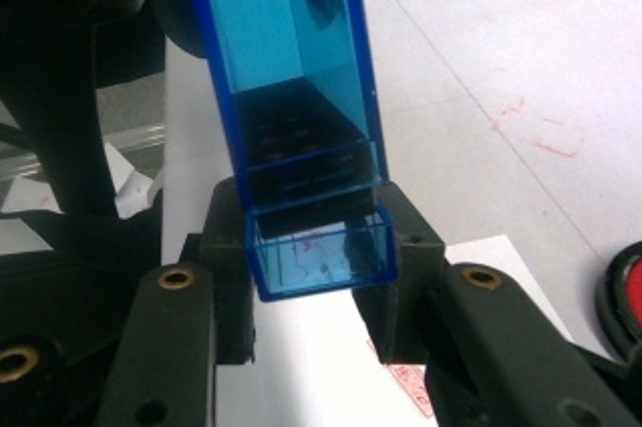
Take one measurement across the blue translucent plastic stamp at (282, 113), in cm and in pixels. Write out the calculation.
Real size ≈ 2.7 cm
Edges: (224, 122), (375, 99)
Size in the image = √((375 - 224)² + (122 - 99)²) = 153 px
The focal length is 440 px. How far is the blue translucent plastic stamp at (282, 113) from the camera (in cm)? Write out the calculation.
Distance = focal length × real size / size in the image = 440 × 2.7 / 153 = 7.8 cm
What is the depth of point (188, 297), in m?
0.068
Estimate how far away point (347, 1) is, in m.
0.071
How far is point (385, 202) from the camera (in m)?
0.090
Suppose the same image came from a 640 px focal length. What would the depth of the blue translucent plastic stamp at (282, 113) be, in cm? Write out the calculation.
Distance = focal length × real size / size in the image = 640 × 2.7 / 153 = 11.3 cm
